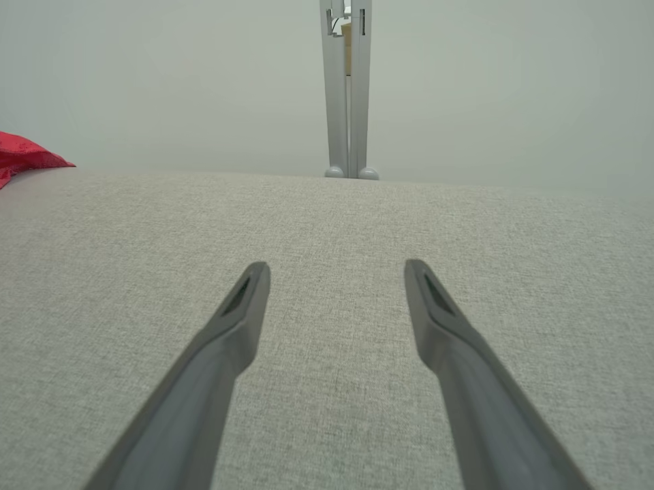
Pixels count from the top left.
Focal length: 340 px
1. What's the distance between pixel [396, 147] and pixel [391, 203], in inches? No need to be exact.
Roughly 14 inches
2. Out of pixel [542, 321] and pixel [396, 147], which one is the farther away?
Pixel [396, 147]
3. Distance of pixel [614, 168] from the lens, in inches? No need to be exact.
Roughly 22 inches
